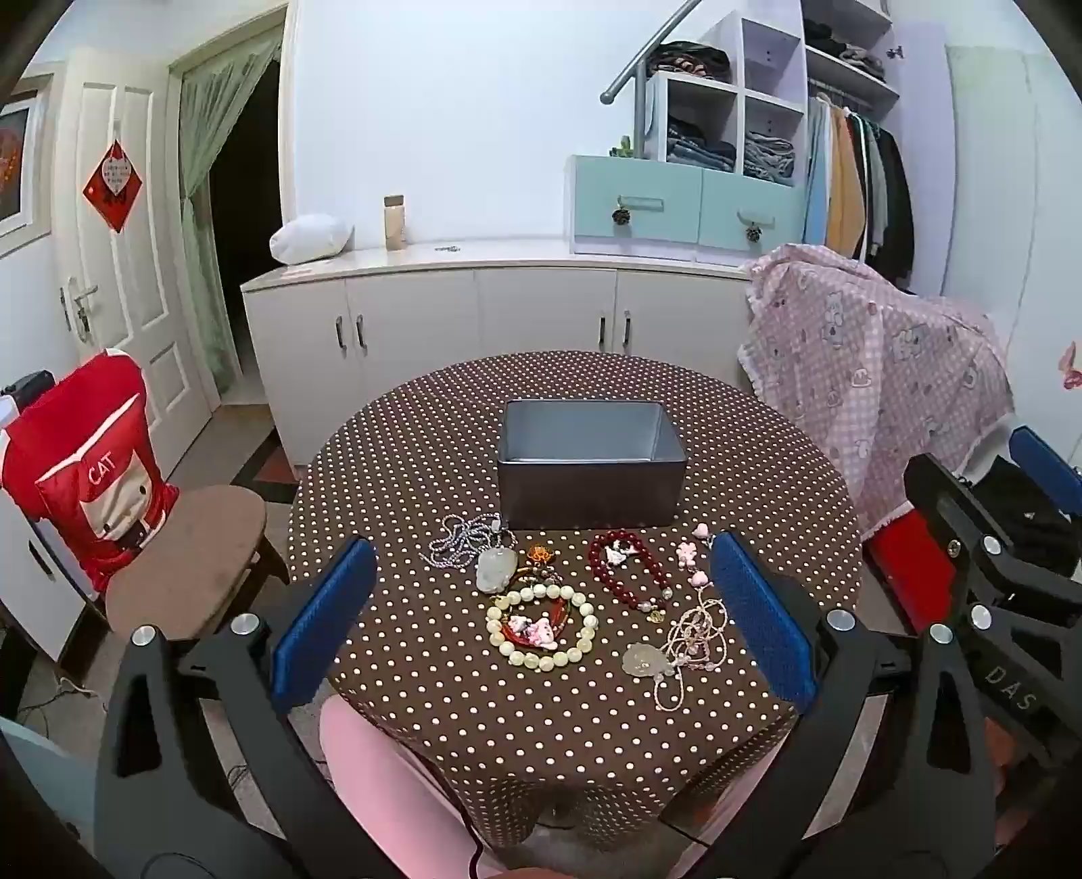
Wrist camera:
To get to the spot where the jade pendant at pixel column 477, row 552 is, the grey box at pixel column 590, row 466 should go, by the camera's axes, 83 mm left, 67 mm down and 8 mm forward.
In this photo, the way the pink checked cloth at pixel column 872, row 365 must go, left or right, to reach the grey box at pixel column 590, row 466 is left.
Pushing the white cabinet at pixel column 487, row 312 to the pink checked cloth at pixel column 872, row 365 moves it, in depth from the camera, closer
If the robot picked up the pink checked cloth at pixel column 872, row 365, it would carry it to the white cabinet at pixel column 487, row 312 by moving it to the left in the frame.
